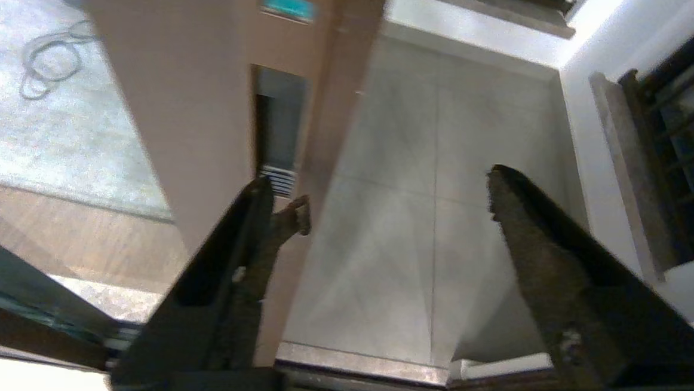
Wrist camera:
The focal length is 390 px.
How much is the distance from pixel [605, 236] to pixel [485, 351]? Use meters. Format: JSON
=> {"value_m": 0.58}
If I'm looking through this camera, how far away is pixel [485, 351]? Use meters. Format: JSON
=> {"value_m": 1.21}
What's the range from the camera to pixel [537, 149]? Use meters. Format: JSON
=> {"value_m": 1.55}
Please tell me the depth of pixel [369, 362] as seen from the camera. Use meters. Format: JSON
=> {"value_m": 1.14}
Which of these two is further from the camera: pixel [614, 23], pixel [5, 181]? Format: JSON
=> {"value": "pixel [614, 23]"}
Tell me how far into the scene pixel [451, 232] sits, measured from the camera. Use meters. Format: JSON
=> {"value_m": 1.34}
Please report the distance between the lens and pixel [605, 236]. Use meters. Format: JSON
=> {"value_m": 1.30}
